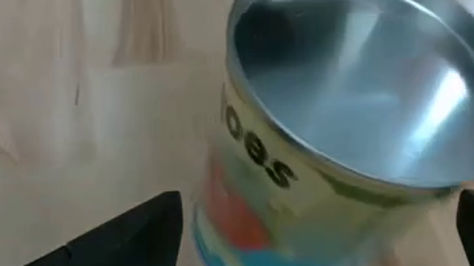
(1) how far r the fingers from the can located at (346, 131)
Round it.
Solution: 3 cm
